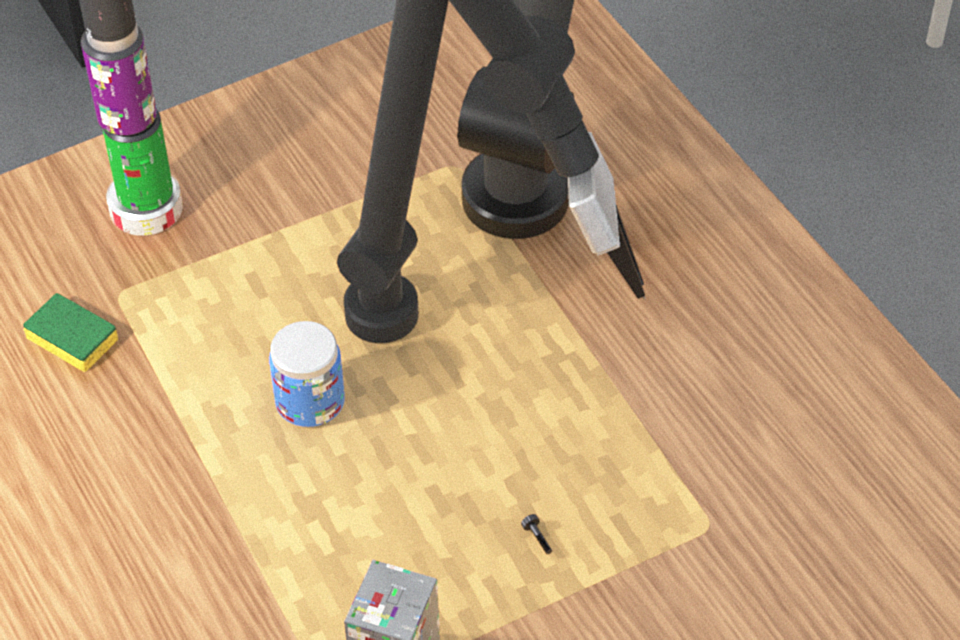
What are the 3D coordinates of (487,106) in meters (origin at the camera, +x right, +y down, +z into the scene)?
(0.008, -0.237, 2.270)

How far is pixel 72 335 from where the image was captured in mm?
2260

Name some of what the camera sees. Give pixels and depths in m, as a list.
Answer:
- jar (307, 374): 2.137 m

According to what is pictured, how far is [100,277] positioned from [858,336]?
86.1 cm

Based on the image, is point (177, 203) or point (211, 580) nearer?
point (211, 580)

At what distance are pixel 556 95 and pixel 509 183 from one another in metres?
0.413

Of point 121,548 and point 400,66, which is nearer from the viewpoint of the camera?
point 400,66

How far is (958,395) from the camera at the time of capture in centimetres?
303.4

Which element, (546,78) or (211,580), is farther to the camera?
(211,580)

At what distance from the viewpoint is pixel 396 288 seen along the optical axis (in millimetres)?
2245

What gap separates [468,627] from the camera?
6.735 ft

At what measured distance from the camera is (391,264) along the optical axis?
7.180 ft

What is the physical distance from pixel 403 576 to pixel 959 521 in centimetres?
60.3

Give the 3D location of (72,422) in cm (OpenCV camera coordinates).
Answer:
(-44.1, 11.1, 221.6)

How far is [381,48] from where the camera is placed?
2.581m

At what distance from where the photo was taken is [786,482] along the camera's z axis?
2162 mm

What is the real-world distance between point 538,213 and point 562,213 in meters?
0.040

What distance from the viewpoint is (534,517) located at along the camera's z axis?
2.114 m
